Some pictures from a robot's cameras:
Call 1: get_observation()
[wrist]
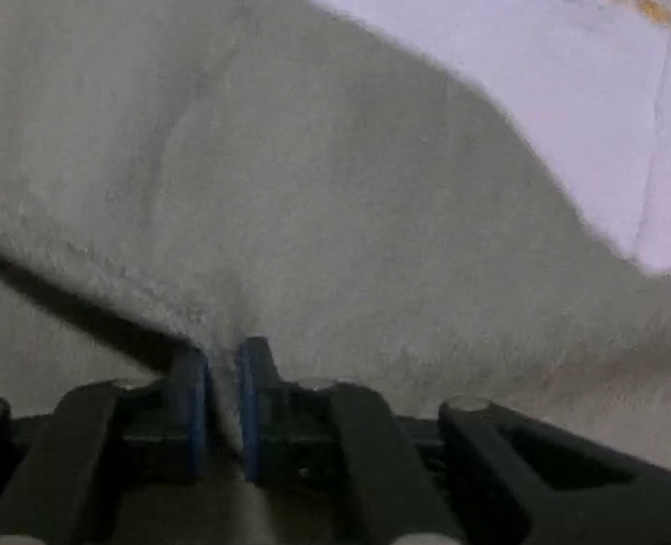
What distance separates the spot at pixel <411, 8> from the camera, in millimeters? Roughly 377 millimetres.
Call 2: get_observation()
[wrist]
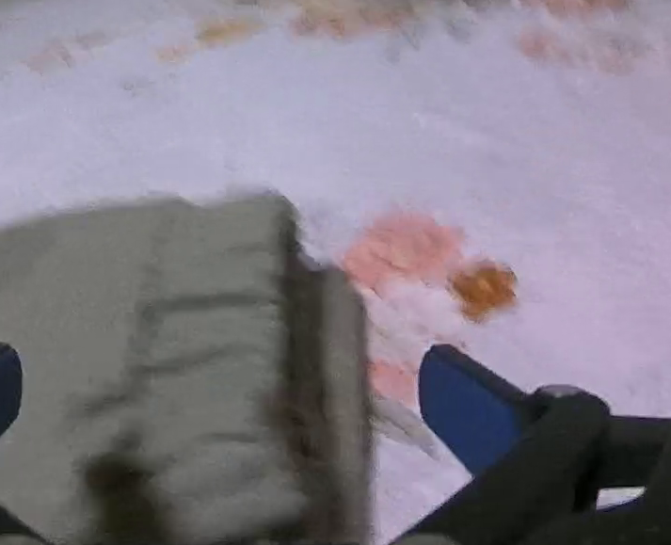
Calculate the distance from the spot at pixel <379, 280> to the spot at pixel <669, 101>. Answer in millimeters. Just about 239 millimetres.
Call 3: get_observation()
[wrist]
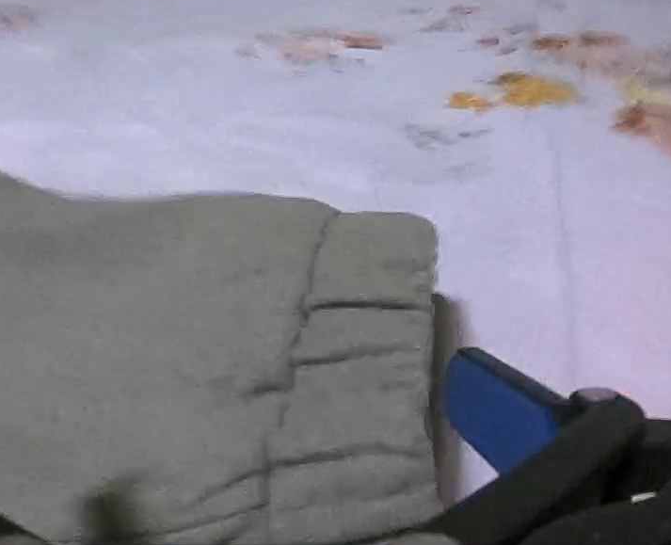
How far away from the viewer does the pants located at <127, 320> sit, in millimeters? 244 millimetres.
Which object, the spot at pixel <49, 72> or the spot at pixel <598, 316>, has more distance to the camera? The spot at pixel <49, 72> is the more distant one.
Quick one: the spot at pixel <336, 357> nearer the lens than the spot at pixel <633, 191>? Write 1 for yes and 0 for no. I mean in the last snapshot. 1
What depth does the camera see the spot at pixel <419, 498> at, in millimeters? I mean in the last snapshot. That's 174 millimetres.
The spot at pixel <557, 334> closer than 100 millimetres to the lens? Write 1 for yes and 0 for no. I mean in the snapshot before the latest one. 0
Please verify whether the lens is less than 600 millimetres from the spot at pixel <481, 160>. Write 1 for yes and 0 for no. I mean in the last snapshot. 1
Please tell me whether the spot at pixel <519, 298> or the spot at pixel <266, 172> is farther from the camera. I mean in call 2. The spot at pixel <266, 172>, by depth.
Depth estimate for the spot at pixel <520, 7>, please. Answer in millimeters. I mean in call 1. I'd estimate 436 millimetres.
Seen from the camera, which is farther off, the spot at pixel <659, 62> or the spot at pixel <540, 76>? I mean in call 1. The spot at pixel <659, 62> sits farther back.
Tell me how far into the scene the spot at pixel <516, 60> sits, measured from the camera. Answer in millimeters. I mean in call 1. Approximately 372 millimetres.
